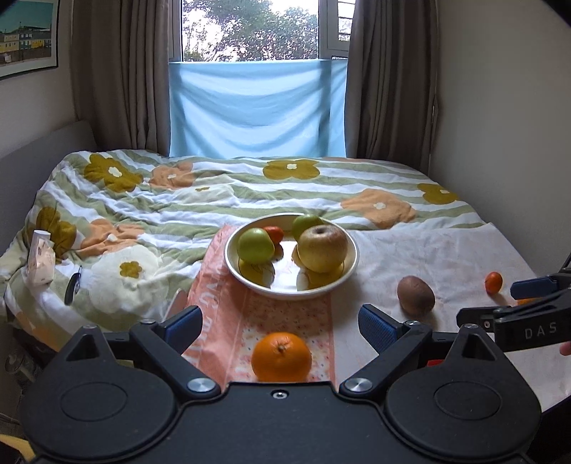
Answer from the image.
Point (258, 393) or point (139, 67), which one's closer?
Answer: point (258, 393)
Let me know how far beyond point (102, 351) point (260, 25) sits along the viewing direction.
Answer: around 1.138m
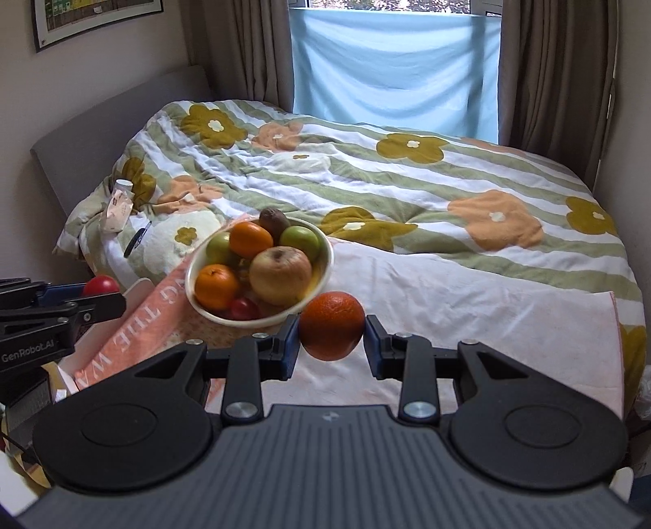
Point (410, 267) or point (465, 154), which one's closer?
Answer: point (410, 267)
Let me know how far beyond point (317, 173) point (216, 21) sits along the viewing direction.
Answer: around 0.227m
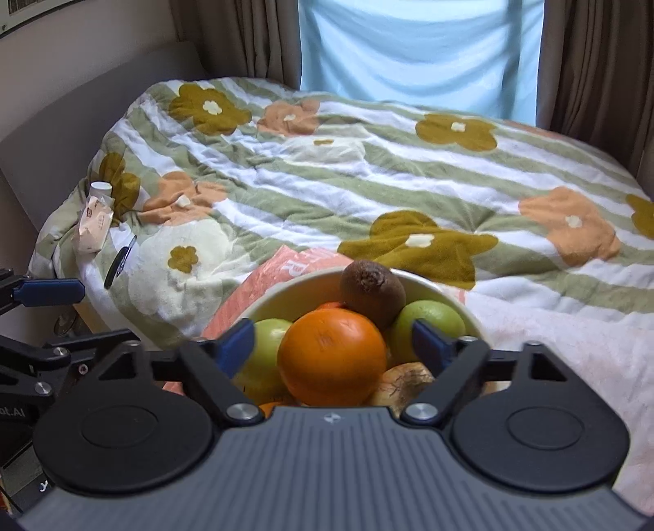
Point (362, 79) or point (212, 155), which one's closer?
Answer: point (212, 155)
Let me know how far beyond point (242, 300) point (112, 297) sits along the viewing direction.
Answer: around 0.287m
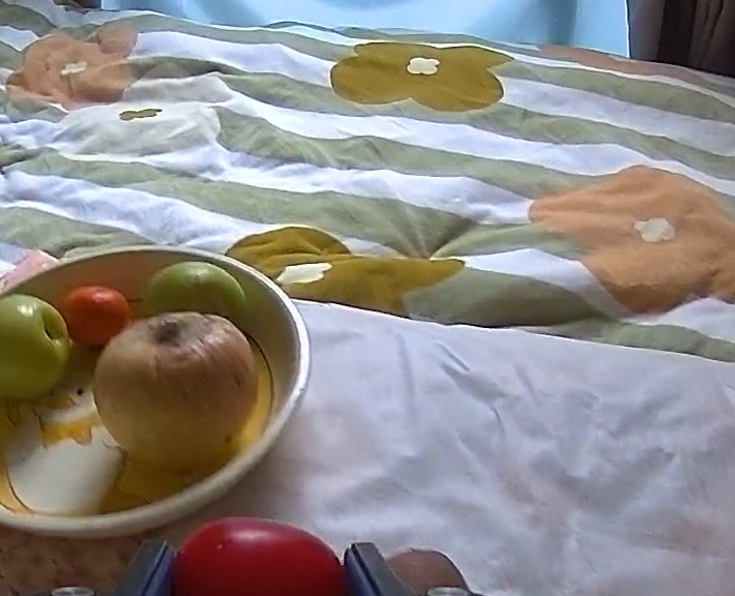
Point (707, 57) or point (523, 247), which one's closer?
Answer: point (523, 247)
